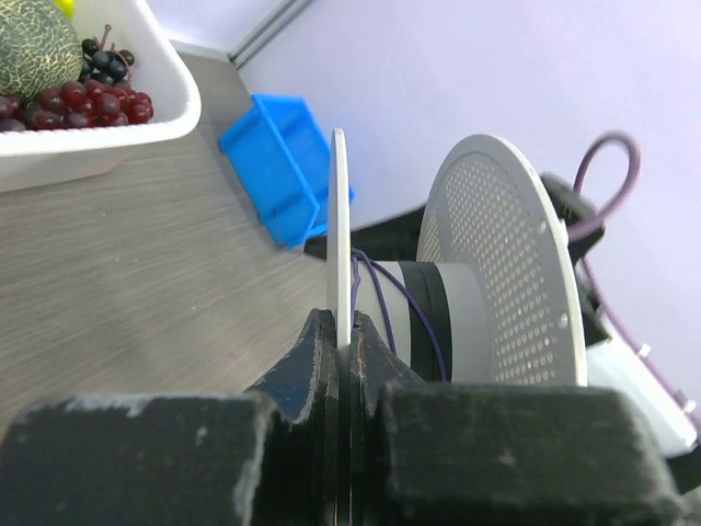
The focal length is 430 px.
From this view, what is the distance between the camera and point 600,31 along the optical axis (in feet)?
2.122

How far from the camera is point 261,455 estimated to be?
37mm

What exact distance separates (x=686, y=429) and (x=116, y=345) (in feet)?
1.958

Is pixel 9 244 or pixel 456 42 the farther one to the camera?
pixel 456 42

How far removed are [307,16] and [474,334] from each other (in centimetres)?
82.9

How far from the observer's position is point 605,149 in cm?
68.8

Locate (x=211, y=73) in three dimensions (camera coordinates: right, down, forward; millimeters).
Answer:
(-259, -354, 791)

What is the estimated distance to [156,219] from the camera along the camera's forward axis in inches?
22.00

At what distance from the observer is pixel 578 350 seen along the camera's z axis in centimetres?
12.6

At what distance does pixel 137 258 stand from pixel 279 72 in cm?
54.0

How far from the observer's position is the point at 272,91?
0.894 m

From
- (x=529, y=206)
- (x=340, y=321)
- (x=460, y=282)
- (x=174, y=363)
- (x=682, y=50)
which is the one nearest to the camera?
(x=340, y=321)

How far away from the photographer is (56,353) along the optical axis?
40.3 centimetres

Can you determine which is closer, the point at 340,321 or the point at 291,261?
the point at 340,321

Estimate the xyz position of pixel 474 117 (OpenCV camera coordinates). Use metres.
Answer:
(0.216, -0.259, 0.752)

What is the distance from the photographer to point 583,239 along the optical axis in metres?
0.352

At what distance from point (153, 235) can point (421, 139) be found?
1.631 ft

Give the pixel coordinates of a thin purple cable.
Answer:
(425, 321)
